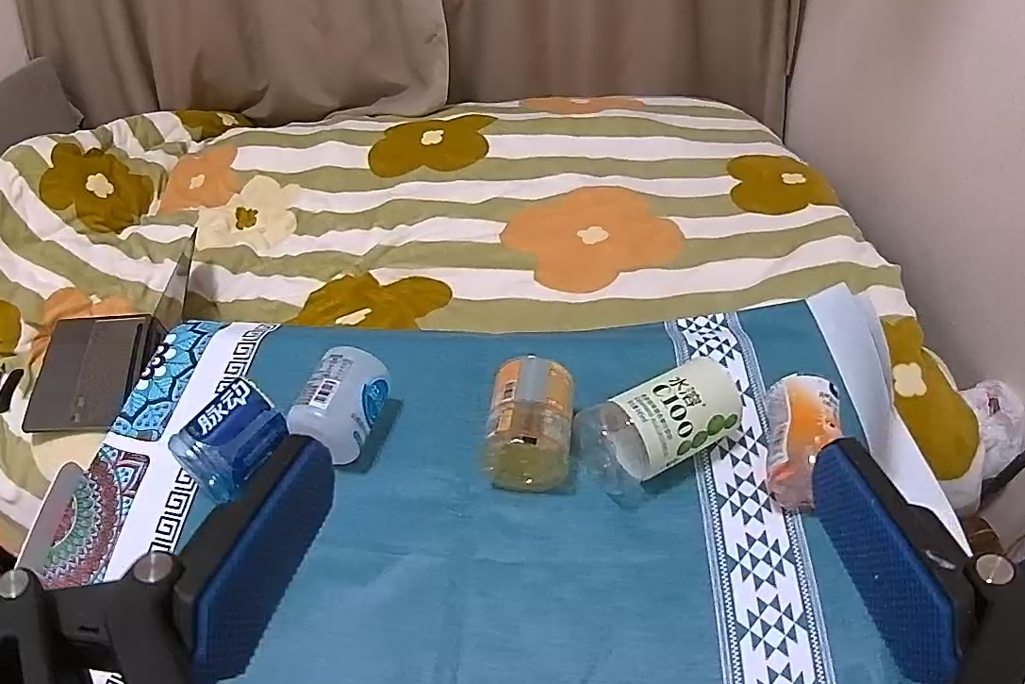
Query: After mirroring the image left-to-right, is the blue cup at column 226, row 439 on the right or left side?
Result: right
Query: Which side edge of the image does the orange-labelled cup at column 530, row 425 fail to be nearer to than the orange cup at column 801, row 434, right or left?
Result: right
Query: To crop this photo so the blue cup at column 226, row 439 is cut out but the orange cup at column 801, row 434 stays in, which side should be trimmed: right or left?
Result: left
